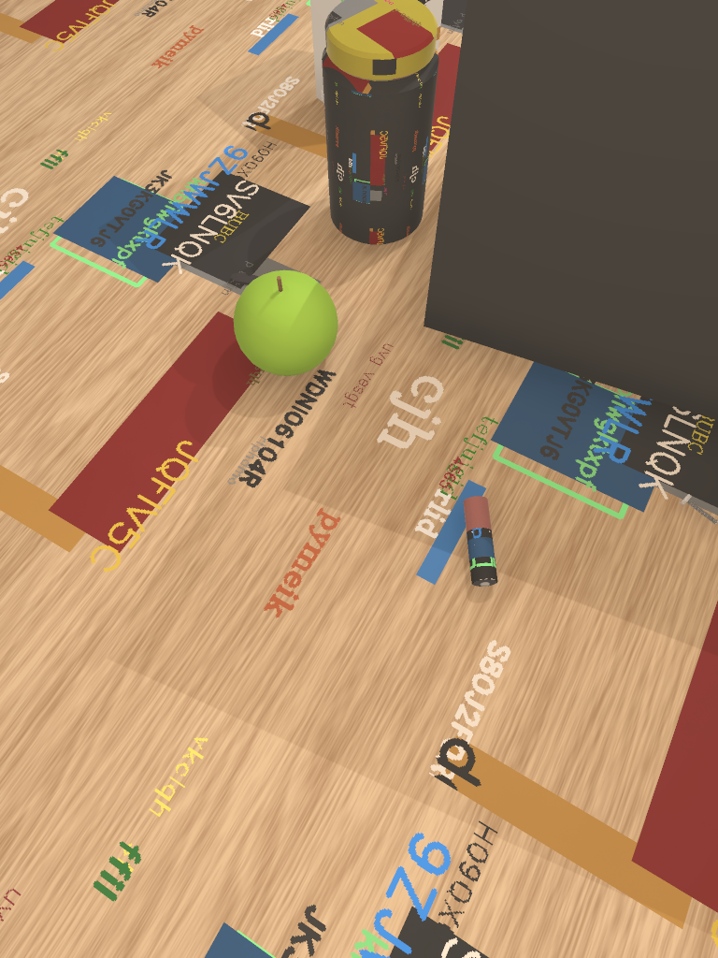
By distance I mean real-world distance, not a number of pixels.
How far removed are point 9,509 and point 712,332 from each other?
1.367ft

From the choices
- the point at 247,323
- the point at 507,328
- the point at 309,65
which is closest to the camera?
the point at 247,323

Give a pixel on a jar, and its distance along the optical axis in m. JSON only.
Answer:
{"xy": [379, 115], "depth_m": 0.376}

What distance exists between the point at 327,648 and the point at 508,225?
0.248 meters

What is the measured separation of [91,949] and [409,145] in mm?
462

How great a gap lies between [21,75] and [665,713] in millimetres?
705

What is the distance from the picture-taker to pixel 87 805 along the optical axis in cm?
31.1

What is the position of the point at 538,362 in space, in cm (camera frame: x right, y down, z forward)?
(12.0, -7.8, 42.5)

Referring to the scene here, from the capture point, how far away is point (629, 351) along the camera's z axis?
0.385 meters

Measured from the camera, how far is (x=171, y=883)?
0.971 ft

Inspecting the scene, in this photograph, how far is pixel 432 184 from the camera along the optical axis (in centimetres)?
50.1

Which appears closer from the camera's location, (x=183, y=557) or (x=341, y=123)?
(x=183, y=557)

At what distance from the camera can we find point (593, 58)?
0.846 ft

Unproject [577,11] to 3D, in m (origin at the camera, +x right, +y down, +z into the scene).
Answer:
(0.085, -0.181, 0.246)

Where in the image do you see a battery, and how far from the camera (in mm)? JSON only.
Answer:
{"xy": [480, 542], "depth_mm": 355}

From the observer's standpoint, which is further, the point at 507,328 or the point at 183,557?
the point at 507,328

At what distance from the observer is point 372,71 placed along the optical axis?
356 mm

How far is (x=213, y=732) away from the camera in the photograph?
12.79 inches

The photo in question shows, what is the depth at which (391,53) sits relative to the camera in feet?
1.146
